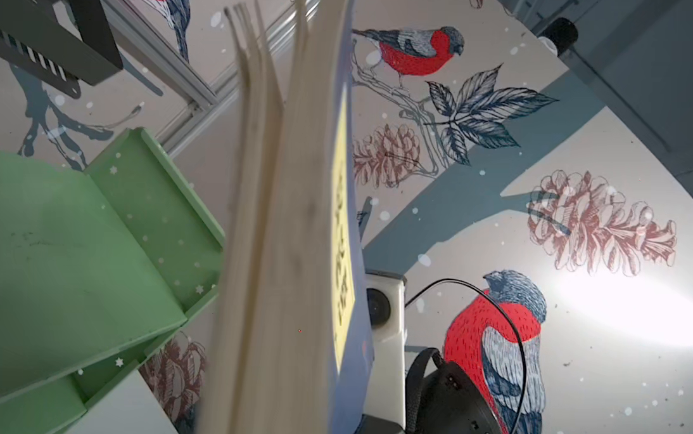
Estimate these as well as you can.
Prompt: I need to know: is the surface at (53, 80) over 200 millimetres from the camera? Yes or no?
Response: Yes.

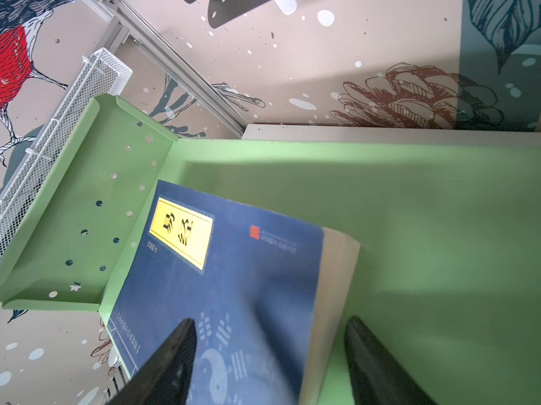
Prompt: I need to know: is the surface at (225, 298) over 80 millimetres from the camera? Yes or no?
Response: Yes.

